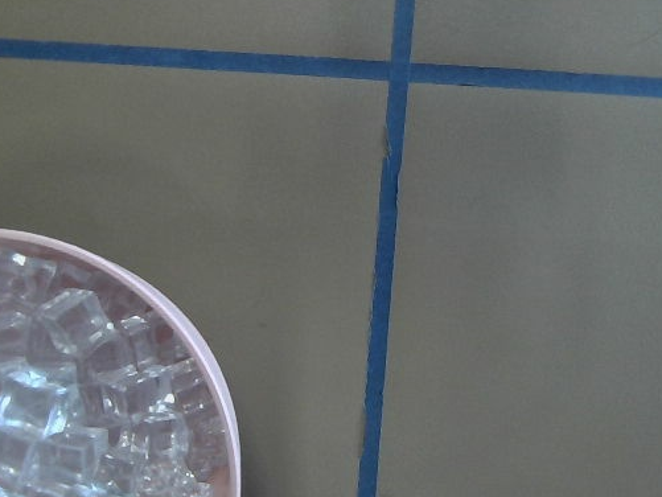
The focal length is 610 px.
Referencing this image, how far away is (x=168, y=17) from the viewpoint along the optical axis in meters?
0.331

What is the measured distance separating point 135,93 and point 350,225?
0.136m

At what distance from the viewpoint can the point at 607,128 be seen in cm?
31.8

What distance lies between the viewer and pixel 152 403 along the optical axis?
0.272m

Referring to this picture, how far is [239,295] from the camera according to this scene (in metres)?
0.331

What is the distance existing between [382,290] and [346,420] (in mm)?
74

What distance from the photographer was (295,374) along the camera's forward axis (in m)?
0.330

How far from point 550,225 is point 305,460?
0.182 meters

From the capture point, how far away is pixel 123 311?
0.910 ft

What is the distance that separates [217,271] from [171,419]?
8.7 cm

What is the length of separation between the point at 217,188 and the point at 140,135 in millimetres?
50

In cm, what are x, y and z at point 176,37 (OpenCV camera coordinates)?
(-8.2, -11.2, 33.0)

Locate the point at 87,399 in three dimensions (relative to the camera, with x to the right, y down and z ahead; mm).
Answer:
(-109, 68, 274)

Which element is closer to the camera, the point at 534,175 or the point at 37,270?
the point at 37,270

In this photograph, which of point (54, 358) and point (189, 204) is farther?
point (189, 204)

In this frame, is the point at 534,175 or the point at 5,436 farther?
the point at 534,175

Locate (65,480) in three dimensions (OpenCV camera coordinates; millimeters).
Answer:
(-119, 104, 273)

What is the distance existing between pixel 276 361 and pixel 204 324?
1.74 inches

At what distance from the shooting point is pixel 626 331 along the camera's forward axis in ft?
1.045

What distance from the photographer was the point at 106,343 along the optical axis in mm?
273

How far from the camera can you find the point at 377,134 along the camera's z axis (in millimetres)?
325
